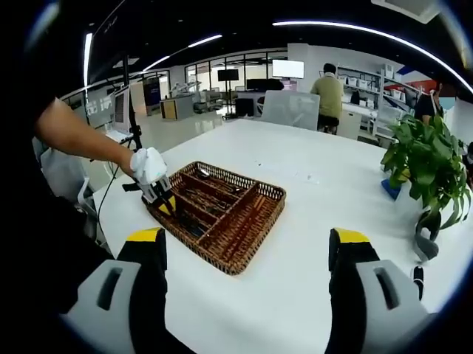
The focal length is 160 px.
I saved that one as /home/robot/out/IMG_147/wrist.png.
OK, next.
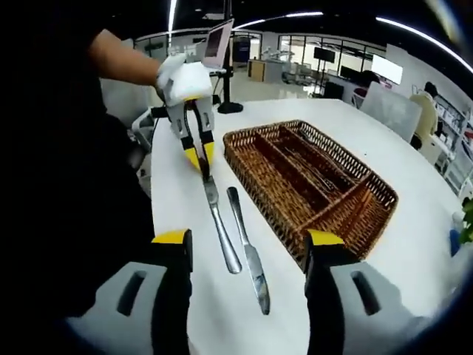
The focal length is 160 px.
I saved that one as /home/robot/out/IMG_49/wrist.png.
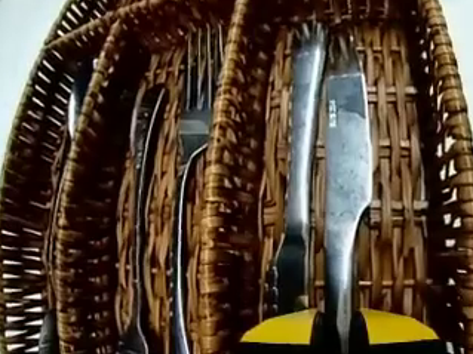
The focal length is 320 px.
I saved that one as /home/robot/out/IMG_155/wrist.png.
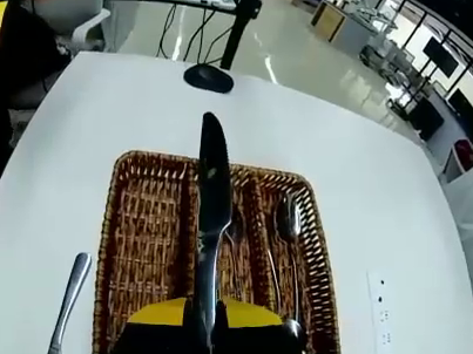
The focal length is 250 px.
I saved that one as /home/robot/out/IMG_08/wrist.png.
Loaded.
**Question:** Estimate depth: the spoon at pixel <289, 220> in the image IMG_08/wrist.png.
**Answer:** About 32.1 cm.

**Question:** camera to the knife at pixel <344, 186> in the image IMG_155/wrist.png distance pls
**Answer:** Close to 12.2 cm.

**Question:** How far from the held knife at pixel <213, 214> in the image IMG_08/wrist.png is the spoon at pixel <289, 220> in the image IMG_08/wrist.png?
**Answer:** Roughly 21.2 cm.

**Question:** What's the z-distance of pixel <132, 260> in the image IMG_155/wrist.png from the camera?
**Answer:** Roughly 16.1 cm.

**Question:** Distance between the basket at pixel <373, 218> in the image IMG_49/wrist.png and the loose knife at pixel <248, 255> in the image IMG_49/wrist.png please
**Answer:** Roughly 26.0 cm in a straight line.

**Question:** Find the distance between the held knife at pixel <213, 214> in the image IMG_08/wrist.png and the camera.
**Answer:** It's roughly 12.9 cm from the lens.

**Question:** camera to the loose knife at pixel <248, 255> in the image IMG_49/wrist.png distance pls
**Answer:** Around 18.9 cm.

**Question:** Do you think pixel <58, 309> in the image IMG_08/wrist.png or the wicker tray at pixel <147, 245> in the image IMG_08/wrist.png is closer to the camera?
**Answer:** pixel <58, 309> in the image IMG_08/wrist.png

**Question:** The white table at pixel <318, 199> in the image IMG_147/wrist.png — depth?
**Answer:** Around 45.1 cm.

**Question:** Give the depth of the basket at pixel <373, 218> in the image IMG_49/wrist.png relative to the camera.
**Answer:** Its depth is about 22.3 cm.

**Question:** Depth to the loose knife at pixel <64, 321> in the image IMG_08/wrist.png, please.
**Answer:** That's 17.3 cm.

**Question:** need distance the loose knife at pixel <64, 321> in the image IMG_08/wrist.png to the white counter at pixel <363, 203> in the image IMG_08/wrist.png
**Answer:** Approximately 50.6 cm.

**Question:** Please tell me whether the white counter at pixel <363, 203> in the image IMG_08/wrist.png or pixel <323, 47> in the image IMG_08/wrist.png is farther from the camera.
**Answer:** Pixel <323, 47> in the image IMG_08/wrist.png is the more distant one.

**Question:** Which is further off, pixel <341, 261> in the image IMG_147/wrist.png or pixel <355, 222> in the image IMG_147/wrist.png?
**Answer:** Pixel <355, 222> in the image IMG_147/wrist.png is further away.

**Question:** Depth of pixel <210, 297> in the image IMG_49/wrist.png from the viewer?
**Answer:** About 13.7 cm from the camera.

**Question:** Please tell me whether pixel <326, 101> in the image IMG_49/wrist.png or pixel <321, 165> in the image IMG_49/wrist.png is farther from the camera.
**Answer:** Pixel <326, 101> in the image IMG_49/wrist.png sits farther back.

